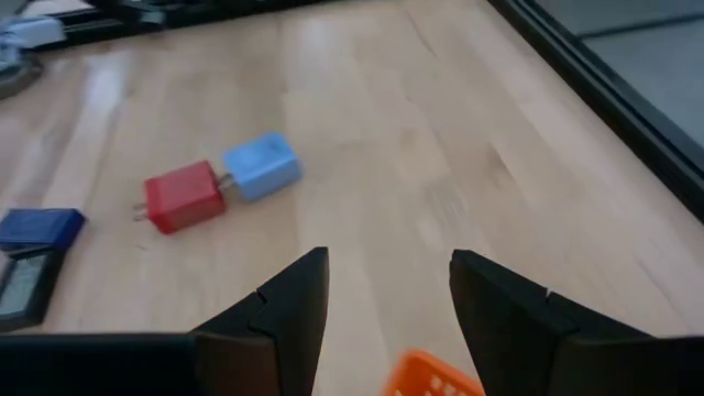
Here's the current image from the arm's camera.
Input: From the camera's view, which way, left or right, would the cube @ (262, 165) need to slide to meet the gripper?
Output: right
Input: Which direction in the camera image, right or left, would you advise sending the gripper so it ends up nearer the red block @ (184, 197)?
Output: left
